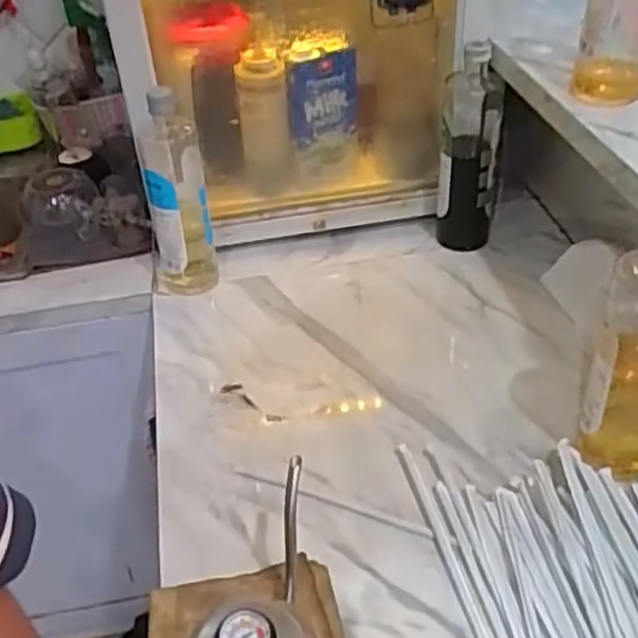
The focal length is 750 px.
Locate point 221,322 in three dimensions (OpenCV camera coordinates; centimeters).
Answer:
(-12.0, 0.5, 92.2)

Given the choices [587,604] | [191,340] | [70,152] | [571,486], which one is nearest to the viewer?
[587,604]

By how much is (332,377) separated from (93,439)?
427 millimetres

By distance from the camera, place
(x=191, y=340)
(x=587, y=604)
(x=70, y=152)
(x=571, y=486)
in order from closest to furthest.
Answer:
(x=587, y=604)
(x=571, y=486)
(x=191, y=340)
(x=70, y=152)

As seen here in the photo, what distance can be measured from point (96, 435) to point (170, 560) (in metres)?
0.450

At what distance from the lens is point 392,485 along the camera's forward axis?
736mm

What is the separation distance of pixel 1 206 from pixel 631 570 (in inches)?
42.90

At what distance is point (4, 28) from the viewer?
1.252m

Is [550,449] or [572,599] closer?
[572,599]

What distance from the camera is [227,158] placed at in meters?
1.030

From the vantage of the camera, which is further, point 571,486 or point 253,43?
point 253,43

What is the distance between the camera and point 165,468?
766 mm

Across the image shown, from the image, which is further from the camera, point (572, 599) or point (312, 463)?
point (312, 463)

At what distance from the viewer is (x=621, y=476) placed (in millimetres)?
714

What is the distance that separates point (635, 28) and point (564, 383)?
1.196 feet

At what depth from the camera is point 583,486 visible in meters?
0.712

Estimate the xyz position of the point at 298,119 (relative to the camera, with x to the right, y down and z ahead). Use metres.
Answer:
(-0.028, -0.269, 0.998)

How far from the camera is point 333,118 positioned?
1022mm

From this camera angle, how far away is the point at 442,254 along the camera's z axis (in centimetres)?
103.4

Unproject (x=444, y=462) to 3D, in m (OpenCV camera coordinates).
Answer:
(0.123, 0.140, 0.748)

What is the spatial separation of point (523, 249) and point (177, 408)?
49.6cm

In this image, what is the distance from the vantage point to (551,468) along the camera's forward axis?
74.6 centimetres

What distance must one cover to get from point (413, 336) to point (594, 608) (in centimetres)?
38.6
